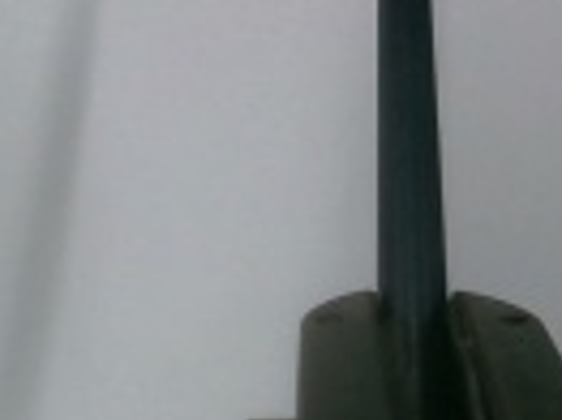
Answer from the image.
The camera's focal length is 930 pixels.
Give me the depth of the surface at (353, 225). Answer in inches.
8 in
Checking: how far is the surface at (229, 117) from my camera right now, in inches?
8 in
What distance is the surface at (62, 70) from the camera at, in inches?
8 in
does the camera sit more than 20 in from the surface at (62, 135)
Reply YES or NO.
NO
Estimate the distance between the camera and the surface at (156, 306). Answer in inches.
8 in
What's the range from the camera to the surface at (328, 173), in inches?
8 in
